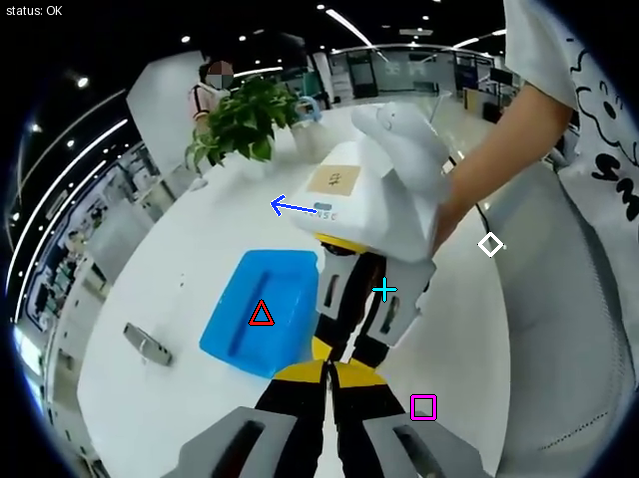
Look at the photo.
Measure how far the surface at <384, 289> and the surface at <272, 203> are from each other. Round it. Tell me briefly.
I get 44 cm.
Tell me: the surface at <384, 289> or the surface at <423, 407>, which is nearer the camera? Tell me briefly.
Pretty sure it's the surface at <384, 289>.
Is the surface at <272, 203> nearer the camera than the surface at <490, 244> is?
No
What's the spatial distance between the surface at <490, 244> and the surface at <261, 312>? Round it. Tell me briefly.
I get 40 cm.
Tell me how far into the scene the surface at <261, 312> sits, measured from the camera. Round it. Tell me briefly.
It's about 30 cm away.
